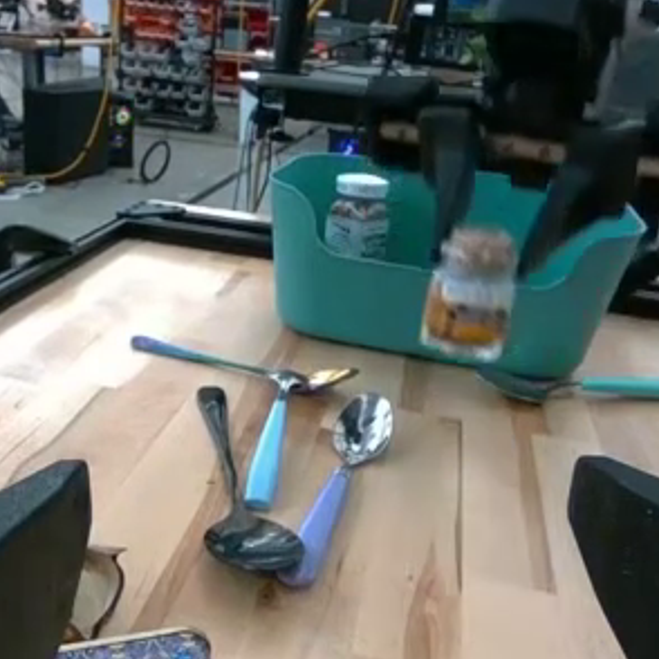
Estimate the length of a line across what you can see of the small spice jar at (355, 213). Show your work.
True size: about 4.6 cm
Edge pixels: (330, 210), (388, 219)
Apparent size = sqrt((388 - 330)^2 + (219 - 210)^2) = 59 px
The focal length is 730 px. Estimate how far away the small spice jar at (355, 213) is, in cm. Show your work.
Depth = focal length * true size / apparent size = 730 * 4.6 / 59 = 56.9 cm
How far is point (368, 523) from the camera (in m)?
0.367
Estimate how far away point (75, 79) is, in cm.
434.7
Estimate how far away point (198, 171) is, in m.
4.594
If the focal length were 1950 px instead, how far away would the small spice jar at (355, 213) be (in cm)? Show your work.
Depth = focal length * true size / apparent size = 1950 * 4.6 / 59 = 152.0 cm
